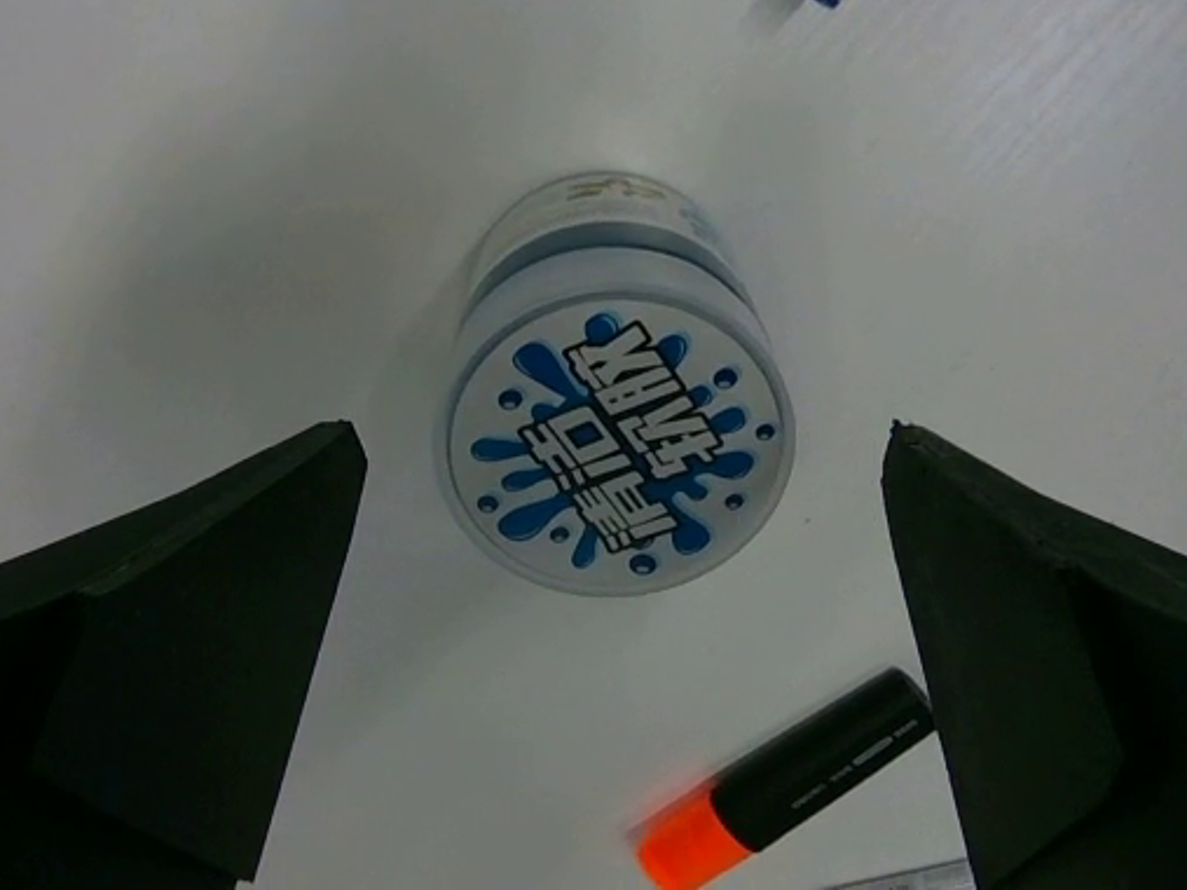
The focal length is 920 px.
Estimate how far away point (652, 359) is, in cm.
15.3
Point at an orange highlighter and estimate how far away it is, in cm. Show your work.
Location: (790, 778)
Endpoints: (760, 748), (806, 816)
Size in the image = √((806 - 760)² + (816 - 748)²) = 82 px
True size ≈ 2.4 cm
Distance from the camera = focal length · true size / size in the image = 920 · 2.4 / 82 = 26.9 cm
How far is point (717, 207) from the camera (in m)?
0.214
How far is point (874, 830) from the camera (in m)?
0.311
